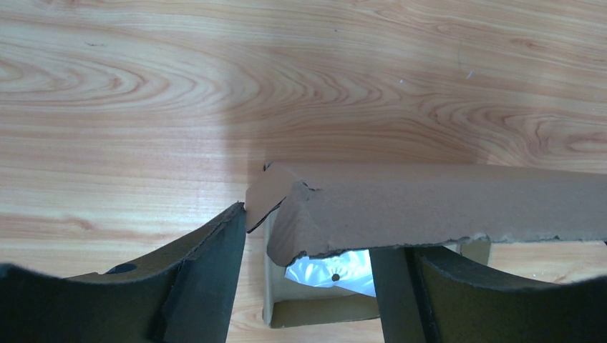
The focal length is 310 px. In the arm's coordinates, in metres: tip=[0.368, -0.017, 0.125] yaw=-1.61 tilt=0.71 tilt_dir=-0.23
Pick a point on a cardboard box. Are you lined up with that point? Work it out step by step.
Cardboard box: at (355, 206)
Spot straight below the gripper: (284, 169)
Error right in the image: about 0.005 m
Error up in the image: about 0.019 m (measured parallel to the ground, though from here the point appears below the landing spot)
Image right, in the arm's axes = (cos(yaw), sin(yaw)) = (cos(-1.61), sin(-1.61)) = (-0.039, -0.999)
Image up, in the arm's axes = (-sin(yaw), cos(yaw)) = (0.999, -0.039)
Move = error right * image right + error up * image up = 0.005 * (-0.039, -0.999) + 0.019 * (0.999, -0.039) = (0.019, -0.006) m
Goal = tip + move = (0.368, -0.017) + (0.019, -0.006) = (0.387, -0.023) m
Distance to move = sqrt(0.019^2 + (-0.006)^2) = 0.01992 m
Lined up (within 0.02 m)? 0.01992 < 0.02, so yes
